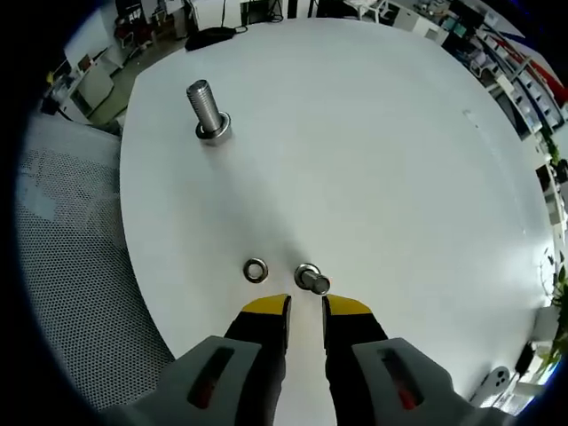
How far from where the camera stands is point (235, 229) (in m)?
0.14

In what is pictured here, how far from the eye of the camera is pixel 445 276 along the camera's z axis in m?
0.14

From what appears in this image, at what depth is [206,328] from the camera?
11.9 cm

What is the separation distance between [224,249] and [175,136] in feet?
0.47

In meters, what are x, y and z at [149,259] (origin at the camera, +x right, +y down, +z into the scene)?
(-0.138, 0.043, 0.129)

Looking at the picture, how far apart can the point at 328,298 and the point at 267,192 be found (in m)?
0.10

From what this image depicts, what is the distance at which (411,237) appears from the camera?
0.15 meters

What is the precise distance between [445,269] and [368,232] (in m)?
0.11

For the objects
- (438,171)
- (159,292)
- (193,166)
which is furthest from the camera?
(438,171)

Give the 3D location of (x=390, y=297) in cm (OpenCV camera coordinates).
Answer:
(7.9, 7.4, 13.7)

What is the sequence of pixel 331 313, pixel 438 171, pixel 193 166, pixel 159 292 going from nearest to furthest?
pixel 331 313
pixel 159 292
pixel 193 166
pixel 438 171

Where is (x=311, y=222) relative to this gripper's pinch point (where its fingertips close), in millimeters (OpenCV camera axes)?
(-1, -48, 22)

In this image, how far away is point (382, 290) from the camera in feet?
0.45

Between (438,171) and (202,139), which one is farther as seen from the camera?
(438,171)

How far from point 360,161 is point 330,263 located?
0.10 metres

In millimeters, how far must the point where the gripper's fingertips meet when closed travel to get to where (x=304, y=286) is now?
7

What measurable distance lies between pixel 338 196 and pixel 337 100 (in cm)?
12.5

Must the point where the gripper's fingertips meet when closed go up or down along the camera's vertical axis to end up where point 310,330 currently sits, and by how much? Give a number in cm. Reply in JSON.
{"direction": "down", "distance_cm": 3.7}

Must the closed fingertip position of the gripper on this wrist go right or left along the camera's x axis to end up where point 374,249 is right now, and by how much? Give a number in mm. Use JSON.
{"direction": "right", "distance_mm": 52}

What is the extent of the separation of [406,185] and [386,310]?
12.1 centimetres

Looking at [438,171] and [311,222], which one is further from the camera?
[438,171]

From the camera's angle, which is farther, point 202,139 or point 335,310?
point 202,139

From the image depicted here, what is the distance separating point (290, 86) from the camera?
19.3 cm

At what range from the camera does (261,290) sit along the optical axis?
0.13m

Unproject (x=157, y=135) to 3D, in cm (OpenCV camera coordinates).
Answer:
(-17.1, -9.4, 16.4)

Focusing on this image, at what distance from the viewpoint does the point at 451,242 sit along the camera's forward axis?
0.510 feet

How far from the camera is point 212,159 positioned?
0.521 feet
